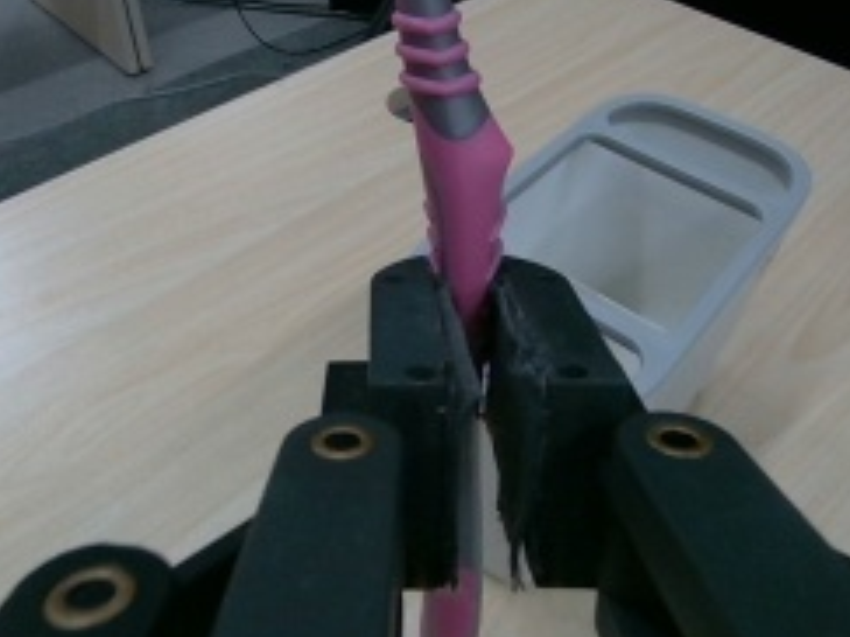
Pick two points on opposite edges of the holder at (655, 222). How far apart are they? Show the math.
Physical size ≈ 8.1 cm
Edges: (525, 161), (746, 289)
Size in pixels = √((746 − 525)² + (289 − 161)²) = 255 px
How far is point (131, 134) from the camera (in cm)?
155.1
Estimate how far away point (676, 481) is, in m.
0.063
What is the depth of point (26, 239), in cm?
39.1
